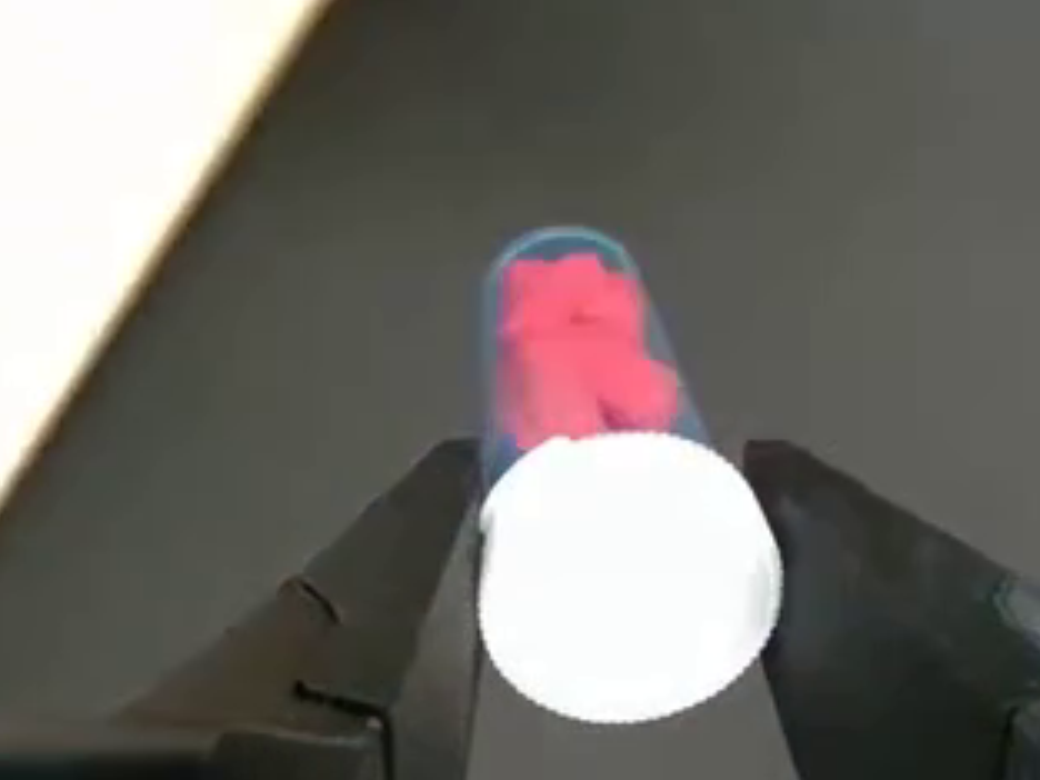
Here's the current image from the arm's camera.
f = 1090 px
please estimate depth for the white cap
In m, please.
Approx. 0.09 m.

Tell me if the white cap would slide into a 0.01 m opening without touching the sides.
Nope.

